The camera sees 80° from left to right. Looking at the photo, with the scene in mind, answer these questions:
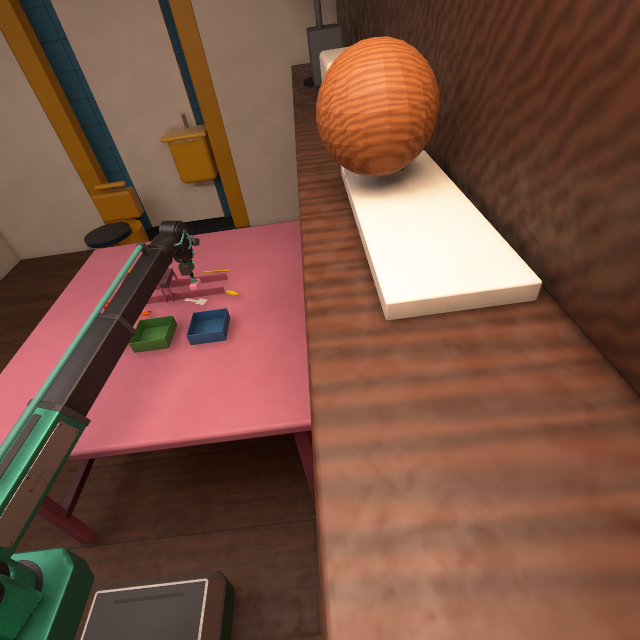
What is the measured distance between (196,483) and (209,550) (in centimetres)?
32.7

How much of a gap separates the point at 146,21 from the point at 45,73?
35.01 inches

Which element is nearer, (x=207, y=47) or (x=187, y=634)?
(x=187, y=634)

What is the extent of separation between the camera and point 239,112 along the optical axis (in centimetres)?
321.1

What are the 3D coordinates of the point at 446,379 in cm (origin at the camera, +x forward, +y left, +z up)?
(50.3, -16.9, -7.9)

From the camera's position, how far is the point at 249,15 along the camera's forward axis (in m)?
2.80

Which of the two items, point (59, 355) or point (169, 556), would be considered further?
point (169, 556)

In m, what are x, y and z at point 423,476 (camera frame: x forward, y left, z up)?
(0.409, -0.112, -0.170)

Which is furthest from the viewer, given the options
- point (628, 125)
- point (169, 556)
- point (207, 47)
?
point (207, 47)

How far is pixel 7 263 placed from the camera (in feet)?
12.42

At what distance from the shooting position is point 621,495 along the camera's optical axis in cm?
37.1

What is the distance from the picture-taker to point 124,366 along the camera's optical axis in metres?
1.39

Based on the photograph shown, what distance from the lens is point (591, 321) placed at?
1.661 ft

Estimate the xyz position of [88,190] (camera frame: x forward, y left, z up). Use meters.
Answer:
(3.550, 2.180, 1.220)

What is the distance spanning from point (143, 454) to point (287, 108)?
2.87 meters

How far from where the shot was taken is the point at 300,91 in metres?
2.13

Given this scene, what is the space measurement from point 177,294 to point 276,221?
2.40 m

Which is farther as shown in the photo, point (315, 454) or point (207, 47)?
point (207, 47)

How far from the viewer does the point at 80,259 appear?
149.75 inches

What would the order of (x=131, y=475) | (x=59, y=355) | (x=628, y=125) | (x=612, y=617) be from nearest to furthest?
(x=612, y=617), (x=628, y=125), (x=59, y=355), (x=131, y=475)

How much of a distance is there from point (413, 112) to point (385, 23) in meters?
0.98

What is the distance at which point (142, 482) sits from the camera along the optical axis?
1.88 m

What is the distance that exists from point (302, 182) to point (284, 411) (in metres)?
0.68
